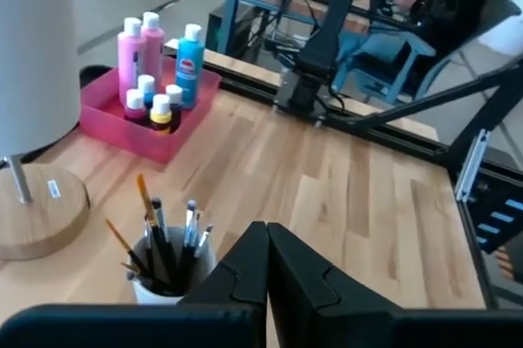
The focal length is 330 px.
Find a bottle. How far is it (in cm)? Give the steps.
Location: (191, 47)
Opposite edges: (184, 107), (194, 24)
Size in pixels = sqrt((194 - 184)^2 + (107 - 24)^2) = 84 px
Real size: about 15.5 cm
Depth = focal length * real size / size in pixels = 330 * 15.5 / 84 = 60.9 cm
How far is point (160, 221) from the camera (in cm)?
33.1
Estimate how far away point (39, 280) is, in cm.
38.6
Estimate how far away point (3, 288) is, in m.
0.37
